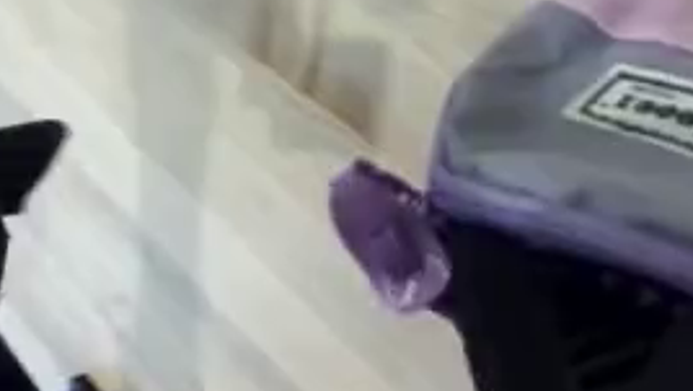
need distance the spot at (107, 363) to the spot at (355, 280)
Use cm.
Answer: 25.8 cm
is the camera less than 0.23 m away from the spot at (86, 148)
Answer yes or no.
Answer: No
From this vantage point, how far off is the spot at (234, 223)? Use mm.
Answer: 447 mm
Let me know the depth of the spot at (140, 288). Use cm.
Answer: 53.0 cm
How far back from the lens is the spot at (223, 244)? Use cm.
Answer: 45.9 cm
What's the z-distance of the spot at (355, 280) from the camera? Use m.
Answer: 0.393 m
